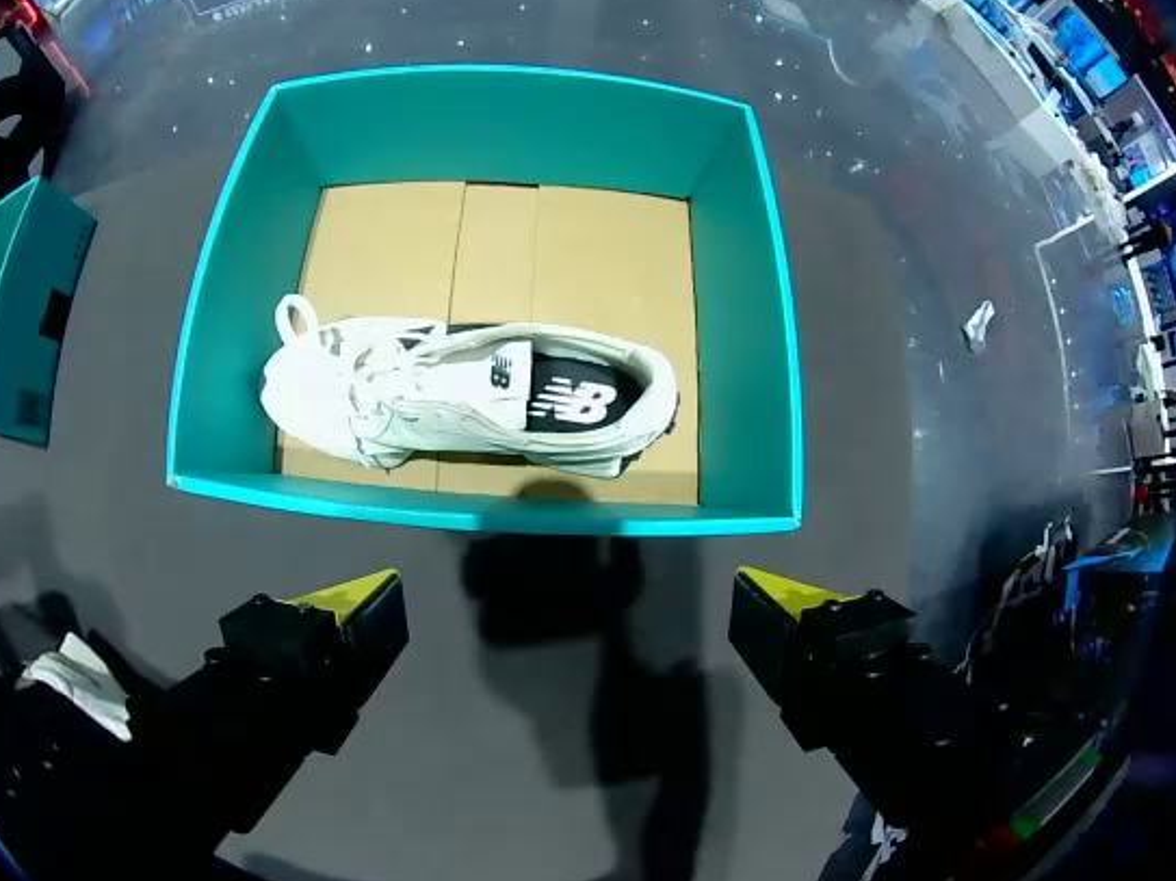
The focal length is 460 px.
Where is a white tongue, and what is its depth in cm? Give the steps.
Pixel: (494, 382)
Opposite edges: (430, 377), (530, 386)
Apparent size = √((530 - 430)² + (386 - 377)²) = 100 px
True size ≈ 5.8 cm
Distance = focal length × true size / apparent size = 460 × 5.8 / 100 = 26.7 cm
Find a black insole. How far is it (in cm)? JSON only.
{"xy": [575, 397], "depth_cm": 30.7}
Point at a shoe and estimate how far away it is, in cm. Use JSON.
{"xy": [373, 390], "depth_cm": 25.9}
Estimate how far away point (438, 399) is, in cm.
24.9
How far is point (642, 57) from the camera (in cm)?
43.4
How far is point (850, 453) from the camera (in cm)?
39.2
